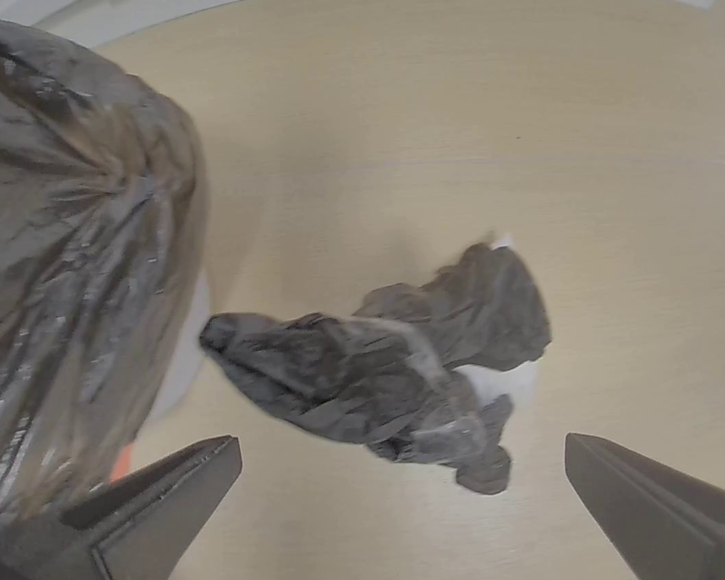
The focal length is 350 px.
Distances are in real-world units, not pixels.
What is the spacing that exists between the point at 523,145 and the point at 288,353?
270 mm

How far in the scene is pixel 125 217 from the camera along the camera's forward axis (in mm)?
121

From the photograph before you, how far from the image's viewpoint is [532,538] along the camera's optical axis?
0.217 meters

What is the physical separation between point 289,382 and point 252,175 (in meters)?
0.244

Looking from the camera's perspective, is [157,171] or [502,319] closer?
[502,319]

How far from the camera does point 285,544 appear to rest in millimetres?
239

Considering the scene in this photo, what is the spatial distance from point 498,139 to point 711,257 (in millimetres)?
226

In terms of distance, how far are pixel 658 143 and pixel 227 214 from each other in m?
0.405

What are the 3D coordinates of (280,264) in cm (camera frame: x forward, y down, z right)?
(27.8, -1.9, -6.5)

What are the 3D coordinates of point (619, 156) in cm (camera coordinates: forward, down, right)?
(25.5, -11.7, 22.8)

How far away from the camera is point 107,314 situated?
0.120 m

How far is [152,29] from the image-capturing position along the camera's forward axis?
358mm

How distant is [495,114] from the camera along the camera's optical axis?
27.6cm

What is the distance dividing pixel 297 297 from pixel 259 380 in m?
0.174

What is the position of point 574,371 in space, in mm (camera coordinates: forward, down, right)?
(234, 63, 156)

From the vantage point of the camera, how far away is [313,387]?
0.338 feet

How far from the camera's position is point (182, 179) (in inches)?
5.66

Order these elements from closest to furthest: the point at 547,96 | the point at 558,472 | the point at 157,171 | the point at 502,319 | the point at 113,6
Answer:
1. the point at 502,319
2. the point at 157,171
3. the point at 558,472
4. the point at 547,96
5. the point at 113,6

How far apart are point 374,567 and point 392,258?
0.771ft

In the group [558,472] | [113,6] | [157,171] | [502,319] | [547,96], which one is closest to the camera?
[502,319]

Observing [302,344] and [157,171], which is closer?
[302,344]

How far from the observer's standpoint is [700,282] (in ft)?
0.747
